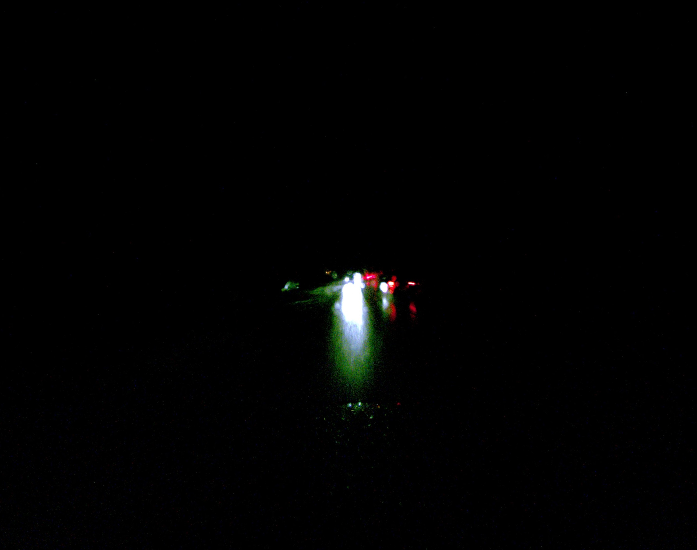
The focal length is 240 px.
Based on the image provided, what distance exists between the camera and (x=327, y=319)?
9.35 metres

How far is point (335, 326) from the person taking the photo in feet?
26.6

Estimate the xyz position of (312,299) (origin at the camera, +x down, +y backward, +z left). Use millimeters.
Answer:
(1571, -18071, 2746)

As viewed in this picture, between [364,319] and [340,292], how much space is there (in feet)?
45.5

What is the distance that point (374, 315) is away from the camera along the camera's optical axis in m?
9.84

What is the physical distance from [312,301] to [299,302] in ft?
2.82

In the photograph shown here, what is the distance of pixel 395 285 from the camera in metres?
14.3

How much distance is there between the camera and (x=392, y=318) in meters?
9.20

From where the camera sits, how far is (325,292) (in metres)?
23.6

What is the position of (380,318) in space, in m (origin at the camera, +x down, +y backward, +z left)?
(1.54, -9.20, -1.16)

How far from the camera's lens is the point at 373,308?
1189 cm

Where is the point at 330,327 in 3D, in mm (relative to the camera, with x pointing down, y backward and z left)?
(1641, -8037, 632)

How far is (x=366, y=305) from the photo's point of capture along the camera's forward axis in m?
13.1

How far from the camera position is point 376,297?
674 inches
